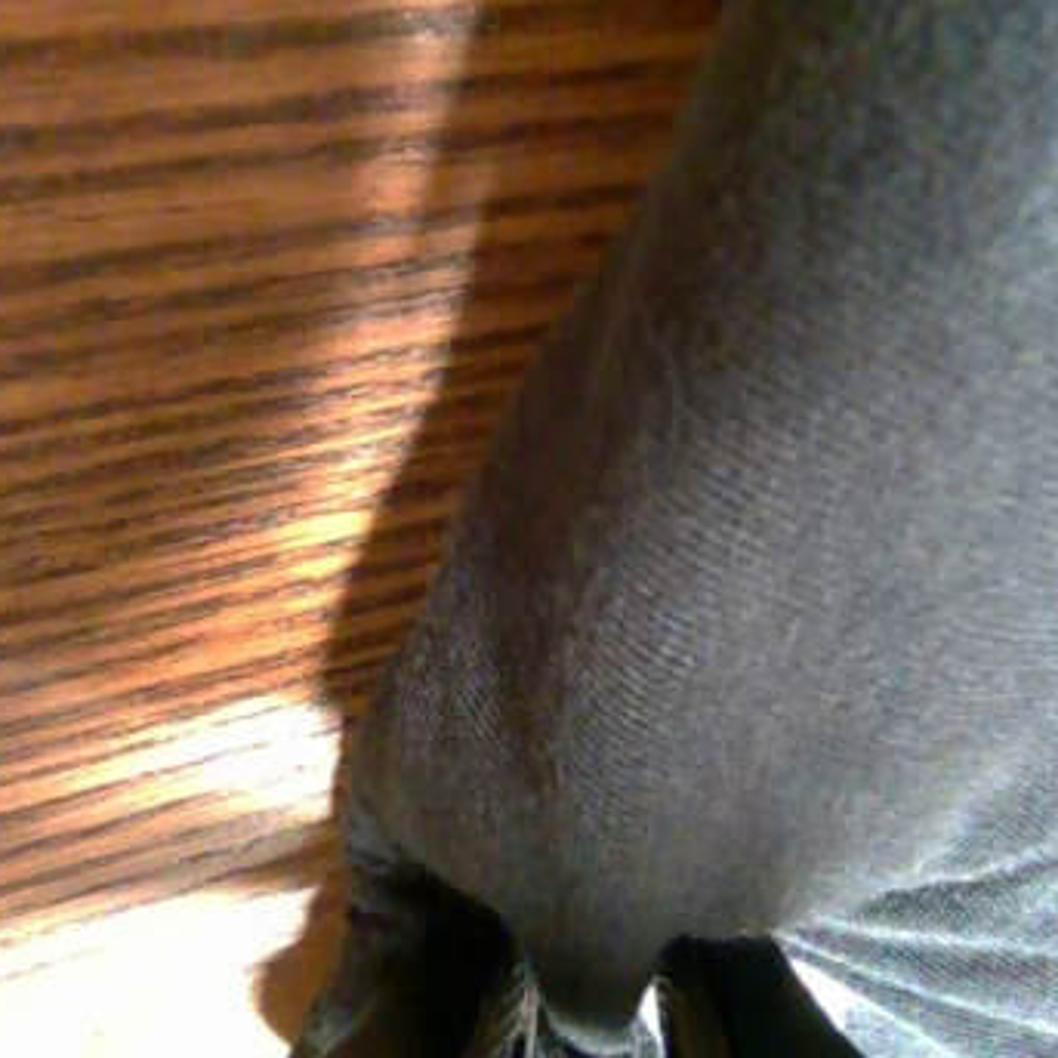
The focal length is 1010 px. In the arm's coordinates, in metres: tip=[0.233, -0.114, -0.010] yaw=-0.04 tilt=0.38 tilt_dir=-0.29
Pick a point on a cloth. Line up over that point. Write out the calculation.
Cloth: at (991, 655)
Where the gripper would land: (592, 887)
Gap right in the image ~ 0.033 m
Gap up in the image ~ 0.025 m
Image right, in the arm's axes = (cos(yaw), sin(yaw)) = (cos(-0.04), sin(-0.04)) = (0.999, -0.040)
Image up, in the arm's axes = (-sin(yaw), cos(yaw)) = (0.040, 0.999)
Move = gap right * image right + gap up * image up = 0.033 * (0.999, -0.040) + 0.025 * (0.040, 0.999) = (0.034, 0.024) m
Goal = tip + move = (0.233, -0.114) + (0.034, 0.024) = (0.267, -0.090) m
Length of the move = sqrt(0.034**2 + 0.024**2) = 0.042 m
Lined up before moving (within 0.02 m)? 0.042 >= 0.02, so no
